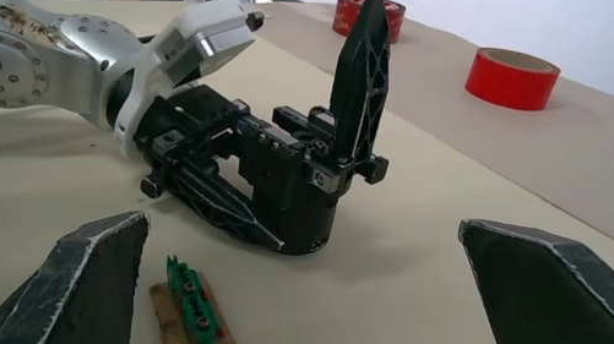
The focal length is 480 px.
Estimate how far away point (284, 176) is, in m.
0.251
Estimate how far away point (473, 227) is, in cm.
10.0
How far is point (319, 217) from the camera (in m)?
0.263
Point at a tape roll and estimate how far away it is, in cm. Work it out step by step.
Position in the image: (512, 80)
Edge pixels: (472, 66), (551, 92)
Span in pixels = √((551 − 472)² + (92 − 66)²) = 83 px
Actual span ≈ 9.4 cm
Depth = focal length × actual span ÷ span in pixels = 480 × 9.4 ÷ 83 = 54.4 cm
